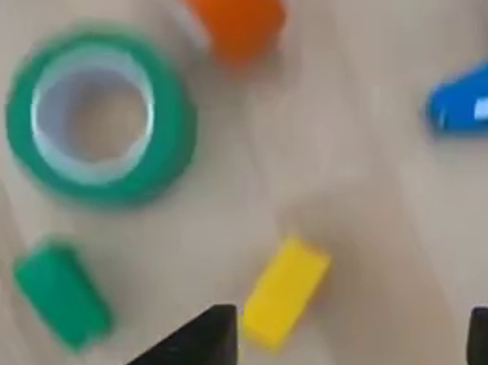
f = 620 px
In the picture, if the yellow stapler at (286, 290) slid a little to the right, would the sideways gap between the yellow stapler at (286, 290) and the green roll widen?
[A] no
[B] yes
-> B
If the green roll were packed so it is in the same image column as the yellow stapler at (286, 290), would that mean pushing it left?
[A] yes
[B] no
-> B
Would shoving the green stapler at (59, 294) rightward bring it closer to the middle of the picture?
[A] yes
[B] no
-> A
If a banner gradually covered the image from the top down, which of the green stapler at (59, 294) or the green roll would be hidden first?
[A] the green roll
[B] the green stapler
-> A
Would nudging the camera leftward bring the green stapler at (59, 294) closer to the middle of the view?
[A] no
[B] yes
-> B
If the gripper ignored the item closer to the image's top edge, which of the green roll or the green stapler at (59, 294) would it pick?
[A] the green stapler
[B] the green roll
-> A
